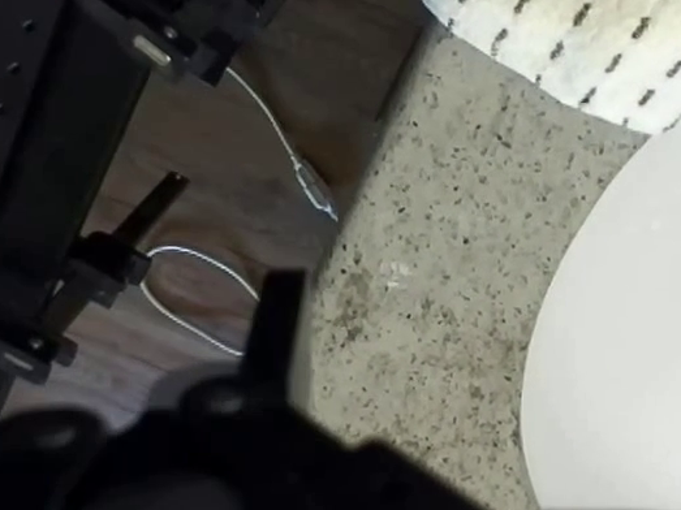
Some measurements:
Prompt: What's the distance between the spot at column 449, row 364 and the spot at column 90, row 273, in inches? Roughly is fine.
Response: 9 in

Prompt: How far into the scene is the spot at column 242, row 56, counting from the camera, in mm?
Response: 1303 mm

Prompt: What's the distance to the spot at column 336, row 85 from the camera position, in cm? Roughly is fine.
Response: 130 cm

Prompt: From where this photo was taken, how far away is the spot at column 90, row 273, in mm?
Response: 581 mm

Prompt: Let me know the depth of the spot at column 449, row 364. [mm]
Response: 463 mm

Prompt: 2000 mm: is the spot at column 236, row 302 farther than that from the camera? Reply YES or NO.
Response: NO

